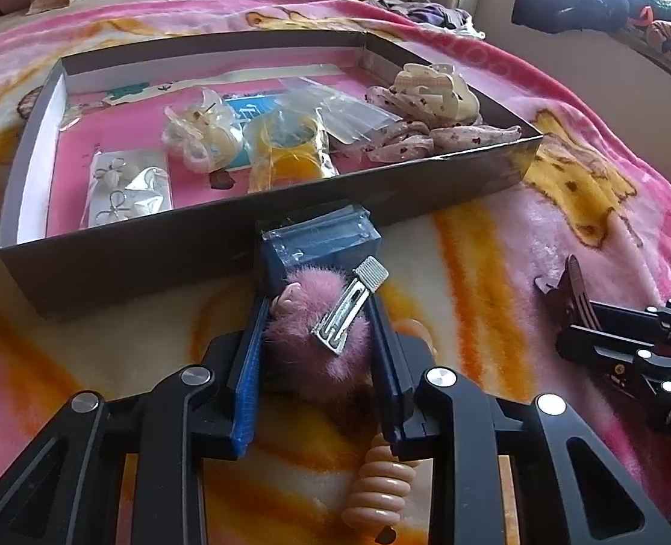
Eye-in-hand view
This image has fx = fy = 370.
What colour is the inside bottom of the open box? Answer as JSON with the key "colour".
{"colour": "pink"}

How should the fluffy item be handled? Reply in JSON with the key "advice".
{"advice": "Grip it gently so the fluff isn't crushed and the metal clip isn't bent."}

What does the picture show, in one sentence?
A black gripper is around a fluffy hair clip on a patterned blanket, in front of a shallow open box of small accessories.

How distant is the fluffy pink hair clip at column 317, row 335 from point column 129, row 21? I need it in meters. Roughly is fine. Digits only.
0.52

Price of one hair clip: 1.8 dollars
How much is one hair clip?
1.8 dollars

